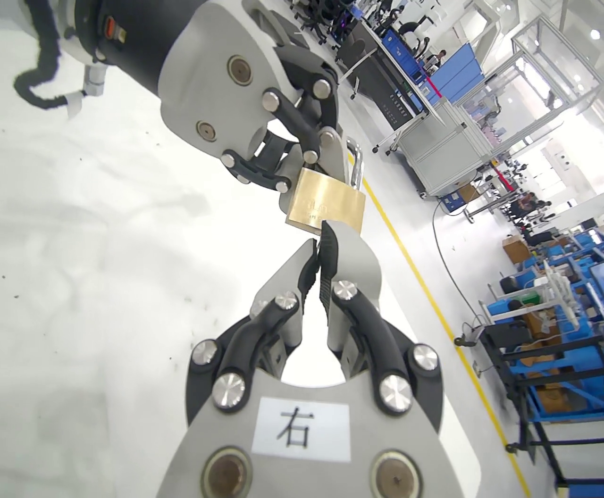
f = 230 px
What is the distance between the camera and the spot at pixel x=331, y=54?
Approximately 359cm.
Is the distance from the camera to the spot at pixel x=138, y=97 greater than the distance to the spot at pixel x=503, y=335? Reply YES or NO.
NO.
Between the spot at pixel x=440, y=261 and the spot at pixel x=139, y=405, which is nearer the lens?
The spot at pixel x=139, y=405.
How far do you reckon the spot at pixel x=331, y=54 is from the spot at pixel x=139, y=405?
Approximately 463cm.
